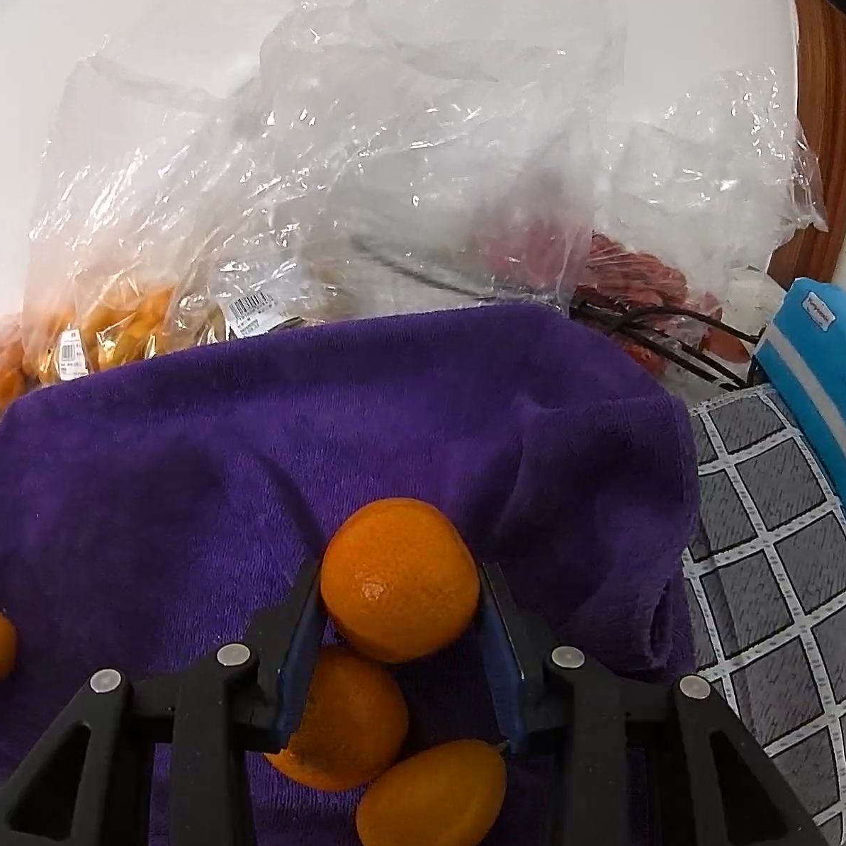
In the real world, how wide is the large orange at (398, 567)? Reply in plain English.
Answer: 1.4 inches, roughly.
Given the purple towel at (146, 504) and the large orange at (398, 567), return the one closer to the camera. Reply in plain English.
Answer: The closer one is the large orange.
